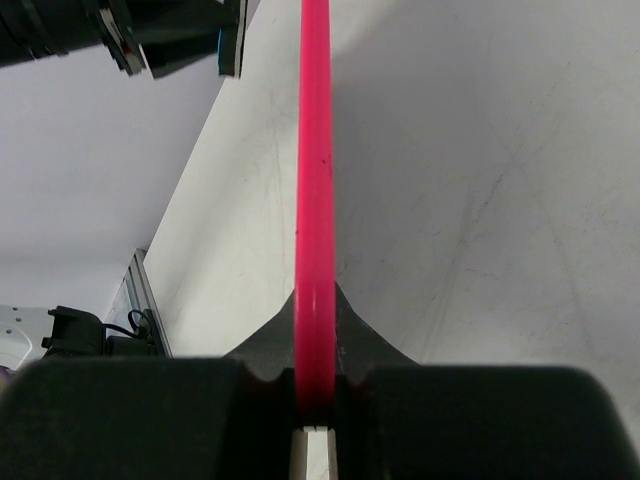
**Between the spot at (525, 263) and the spot at (457, 222), which is nearer the lens?**
The spot at (525, 263)

**How far back from the lens is the spot at (217, 246)?**
528 millimeters

**How much further from the lens than the spot at (438, 53) is the spot at (216, 217)?**
241 millimeters

**The spot at (595, 158) or the spot at (283, 318), farther from camera?**
The spot at (595, 158)

**I need the actual distance from the spot at (217, 246) to the spot at (438, 53), not the on-screen one.**
354 millimeters

**I want to know how far the spot at (283, 318) is from the spot at (595, 158).**
200 millimeters

